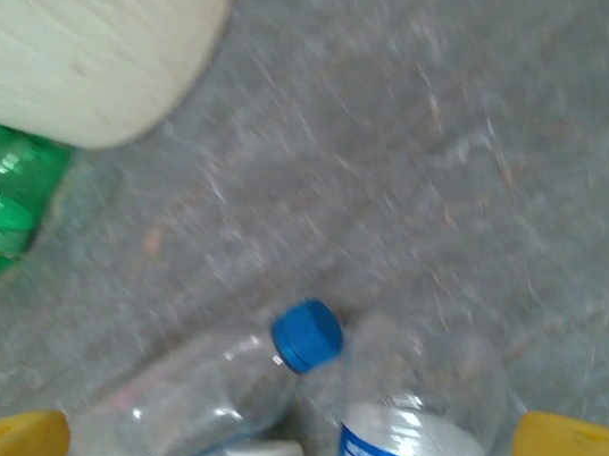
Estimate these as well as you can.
Suppose the photo is turned upside down. Does the green bottle at (x=2, y=203) end up nearer the bottom than the blue-capped bottle at (x=178, y=416)?
A. yes
B. no
Answer: A. yes
Which of the green bottle at (x=2, y=203) or the blue-capped bottle at (x=178, y=416) would a ball rolled straight from the camera at constant speed hit first, if aimed at each in turn?
A. the blue-capped bottle
B. the green bottle
Answer: A. the blue-capped bottle
If you listed the objects in the order a Hebrew reader scans a line, which comes first, the green bottle at (x=2, y=203) or the blue-capped bottle at (x=178, y=416)?
A. the blue-capped bottle
B. the green bottle
Answer: A. the blue-capped bottle
For someone opposite the camera, to bring the blue-capped bottle at (x=178, y=416) closer to the green bottle at (x=2, y=203), should I say move it to your right or left?
A. right
B. left
Answer: A. right
If you stood where the camera is, facing the same way, which way, right or left, would you turn your head to look straight at the bin at (x=71, y=66)?
A. right
B. left
Answer: B. left
